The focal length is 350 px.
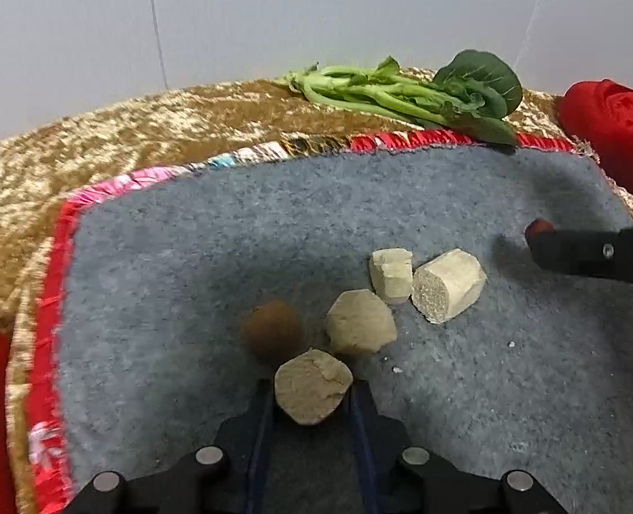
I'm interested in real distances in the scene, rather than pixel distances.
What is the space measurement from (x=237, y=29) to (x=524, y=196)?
25.1 cm

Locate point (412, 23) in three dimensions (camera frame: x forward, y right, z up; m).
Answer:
(0.270, 0.090, 0.226)

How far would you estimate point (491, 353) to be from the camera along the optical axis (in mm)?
142

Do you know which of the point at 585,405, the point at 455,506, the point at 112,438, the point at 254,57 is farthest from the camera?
the point at 254,57

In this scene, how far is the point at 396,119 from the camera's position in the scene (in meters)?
0.25

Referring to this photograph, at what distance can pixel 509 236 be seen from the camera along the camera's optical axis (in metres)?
0.18

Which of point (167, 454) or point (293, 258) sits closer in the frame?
point (167, 454)

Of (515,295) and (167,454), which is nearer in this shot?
(167,454)

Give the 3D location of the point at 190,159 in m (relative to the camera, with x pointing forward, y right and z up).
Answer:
(0.190, -0.073, 0.059)

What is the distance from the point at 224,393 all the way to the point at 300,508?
1.99 inches

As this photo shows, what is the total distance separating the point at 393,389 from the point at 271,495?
0.06 meters

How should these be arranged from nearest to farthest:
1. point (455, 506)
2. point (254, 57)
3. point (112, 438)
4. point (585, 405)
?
point (455, 506) → point (112, 438) → point (585, 405) → point (254, 57)

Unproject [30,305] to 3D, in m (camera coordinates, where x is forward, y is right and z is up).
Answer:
(0.126, -0.138, -0.018)

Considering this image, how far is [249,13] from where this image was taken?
0.757ft

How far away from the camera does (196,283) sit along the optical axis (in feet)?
0.47

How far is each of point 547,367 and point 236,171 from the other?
0.627ft

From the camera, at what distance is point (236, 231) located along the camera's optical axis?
0.527 ft

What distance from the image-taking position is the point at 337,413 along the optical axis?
12.1 cm

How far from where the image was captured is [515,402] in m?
0.13

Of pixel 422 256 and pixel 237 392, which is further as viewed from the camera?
pixel 422 256

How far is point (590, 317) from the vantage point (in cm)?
16.0

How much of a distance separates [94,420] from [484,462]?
15.4 cm

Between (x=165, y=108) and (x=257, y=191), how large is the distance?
0.13 m
